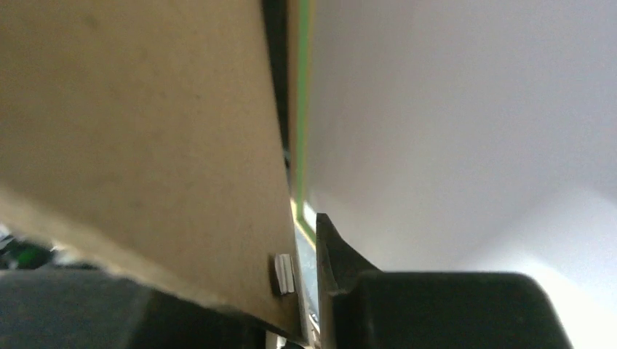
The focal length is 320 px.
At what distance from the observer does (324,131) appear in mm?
302

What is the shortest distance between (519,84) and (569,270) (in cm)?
9.5

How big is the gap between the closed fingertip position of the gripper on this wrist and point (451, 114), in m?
0.096

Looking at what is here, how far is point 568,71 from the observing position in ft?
0.380

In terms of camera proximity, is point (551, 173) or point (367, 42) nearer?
point (551, 173)

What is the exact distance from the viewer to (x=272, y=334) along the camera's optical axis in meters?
0.089

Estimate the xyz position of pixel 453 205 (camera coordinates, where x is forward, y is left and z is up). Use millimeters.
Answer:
(200, -89, -21)

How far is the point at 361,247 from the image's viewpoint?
0.356 m

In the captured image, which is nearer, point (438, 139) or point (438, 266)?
point (438, 139)

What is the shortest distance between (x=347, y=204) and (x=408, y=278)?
30.3 centimetres

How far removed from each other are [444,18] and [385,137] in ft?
0.304

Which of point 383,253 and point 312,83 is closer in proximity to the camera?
point 312,83

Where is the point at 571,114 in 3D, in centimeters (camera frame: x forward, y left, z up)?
(12.2, -10.0, 2.3)

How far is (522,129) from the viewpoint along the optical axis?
0.140 m

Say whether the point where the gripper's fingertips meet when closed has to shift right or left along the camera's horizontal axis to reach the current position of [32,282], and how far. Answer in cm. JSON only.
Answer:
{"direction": "left", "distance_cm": 2.3}

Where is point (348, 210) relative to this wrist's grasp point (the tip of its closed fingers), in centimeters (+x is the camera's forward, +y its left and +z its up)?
(19.1, -4.2, -2.2)

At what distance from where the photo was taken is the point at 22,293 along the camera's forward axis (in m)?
0.032

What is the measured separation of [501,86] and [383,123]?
8.9 cm

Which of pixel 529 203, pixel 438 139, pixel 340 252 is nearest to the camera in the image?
pixel 340 252

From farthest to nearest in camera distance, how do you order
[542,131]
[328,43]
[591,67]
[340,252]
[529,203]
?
[328,43]
[529,203]
[542,131]
[591,67]
[340,252]

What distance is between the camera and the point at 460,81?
0.155m

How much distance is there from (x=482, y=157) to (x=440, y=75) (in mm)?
48

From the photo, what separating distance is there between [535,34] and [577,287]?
12.3 centimetres

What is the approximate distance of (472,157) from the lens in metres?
0.171

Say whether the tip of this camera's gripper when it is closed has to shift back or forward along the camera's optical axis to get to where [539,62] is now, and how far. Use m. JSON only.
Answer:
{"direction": "back", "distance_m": 0.027}

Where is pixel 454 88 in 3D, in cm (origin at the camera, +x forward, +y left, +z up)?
(16.0, -7.1, 4.3)

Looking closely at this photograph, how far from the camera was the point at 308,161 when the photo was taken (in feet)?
1.228
